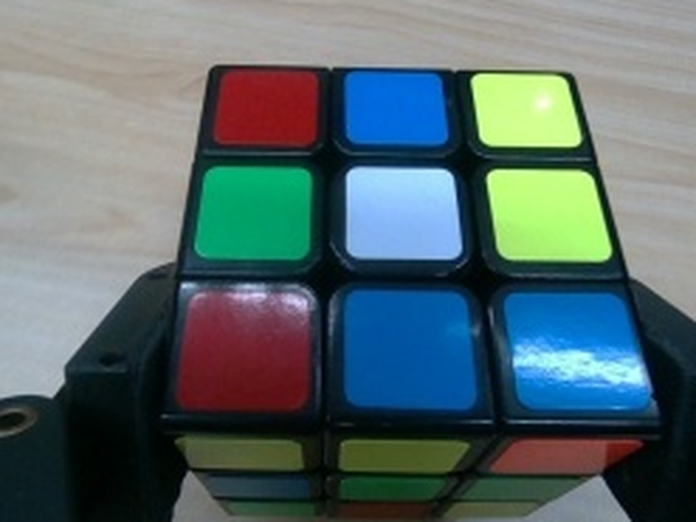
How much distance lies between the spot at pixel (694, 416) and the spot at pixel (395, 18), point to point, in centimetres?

20.3 cm

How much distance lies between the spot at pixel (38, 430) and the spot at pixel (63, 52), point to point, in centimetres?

18.8 cm

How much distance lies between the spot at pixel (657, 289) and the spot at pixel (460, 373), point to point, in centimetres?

12.9 cm

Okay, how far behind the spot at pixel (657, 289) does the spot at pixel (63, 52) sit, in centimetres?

3.9 cm

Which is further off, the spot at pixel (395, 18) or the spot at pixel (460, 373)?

the spot at pixel (395, 18)

